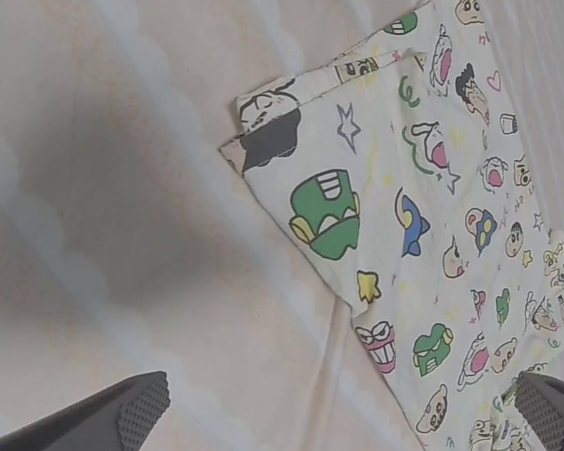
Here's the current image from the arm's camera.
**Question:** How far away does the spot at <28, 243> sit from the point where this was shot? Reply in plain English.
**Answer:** It's 136mm away.

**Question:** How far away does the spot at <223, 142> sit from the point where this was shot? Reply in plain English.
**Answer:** It's 181mm away.

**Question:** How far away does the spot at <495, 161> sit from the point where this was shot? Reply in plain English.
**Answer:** It's 342mm away.

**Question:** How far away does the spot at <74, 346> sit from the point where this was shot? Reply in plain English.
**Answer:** It's 149mm away.

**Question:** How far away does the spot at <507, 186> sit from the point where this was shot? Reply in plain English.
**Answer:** It's 365mm away.

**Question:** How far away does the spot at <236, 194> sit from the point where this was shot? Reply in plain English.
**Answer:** It's 187mm away.

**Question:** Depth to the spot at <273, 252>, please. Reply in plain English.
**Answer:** Maybe 200mm.

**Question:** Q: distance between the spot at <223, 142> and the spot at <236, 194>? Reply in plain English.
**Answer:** 26mm or so.

